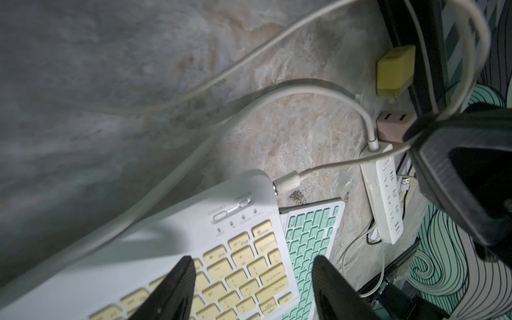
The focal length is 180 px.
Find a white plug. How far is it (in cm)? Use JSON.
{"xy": [379, 175], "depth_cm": 25.7}
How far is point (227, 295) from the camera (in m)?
0.138
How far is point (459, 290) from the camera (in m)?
0.596
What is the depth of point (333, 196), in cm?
25.6
